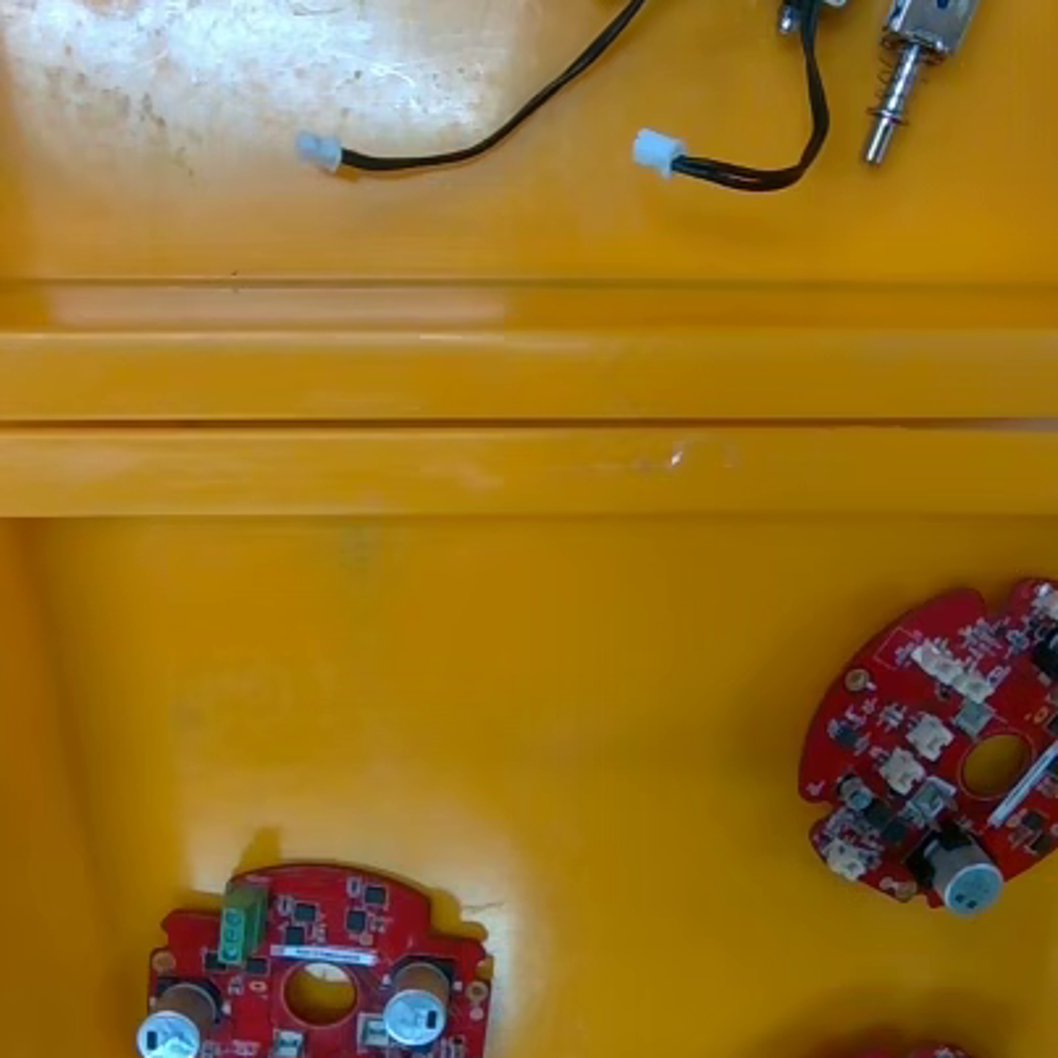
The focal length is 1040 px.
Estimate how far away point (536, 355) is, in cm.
17.0
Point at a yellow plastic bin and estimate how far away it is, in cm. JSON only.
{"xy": [552, 542], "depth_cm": 24.5}
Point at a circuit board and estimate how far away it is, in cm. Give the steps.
Pixel: (360, 928)
Opposite edges: (150, 983), (485, 1028)
Size in the image = sqrt((485 - 150)^2 + (1028 - 983)^2) = 338 px
True size: about 9.1 cm
Depth = focal length * true size / size in the image = 1040 * 9.1 / 338 = 28.0 cm
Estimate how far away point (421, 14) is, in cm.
20.7
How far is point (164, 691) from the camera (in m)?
0.255
